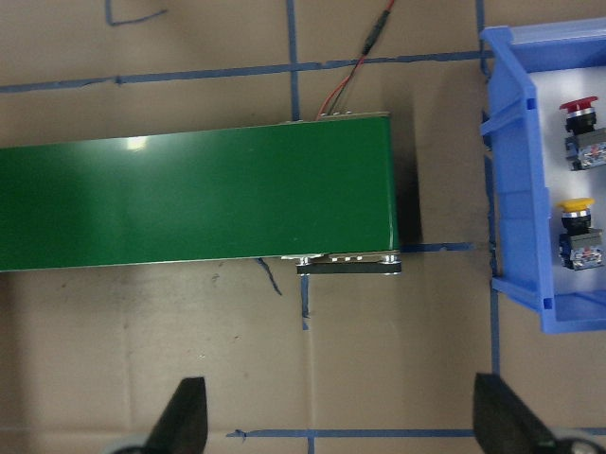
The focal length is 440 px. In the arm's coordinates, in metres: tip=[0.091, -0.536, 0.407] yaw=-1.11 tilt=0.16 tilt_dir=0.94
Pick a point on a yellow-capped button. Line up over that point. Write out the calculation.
Yellow-capped button: pixel (571, 205)
Going straight down, the gripper lands at: (340, 281)
Gap right in the image ≈ 0.258 m
Gap up in the image ≈ 0.085 m
Image right, in the arm's axes = (cos(yaw), sin(yaw)) = (cos(-1.11), sin(-1.11)) = (0.445, -0.896)
Image up, in the arm's axes = (-sin(yaw), cos(yaw)) = (0.896, 0.445)
Move = gap right × image right + gap up × image up = 0.258 × (0.445, -0.896) + 0.085 × (0.896, 0.445) = (0.191, -0.193) m
Target = tip + move = (0.091, -0.536) + (0.191, -0.193) = (0.282, -0.729) m
Distance to move = √(0.191² + (-0.193)²) = 0.272 m
Lined up before the move (within 0.02 m)? 0.272 ≥ 0.02, so no
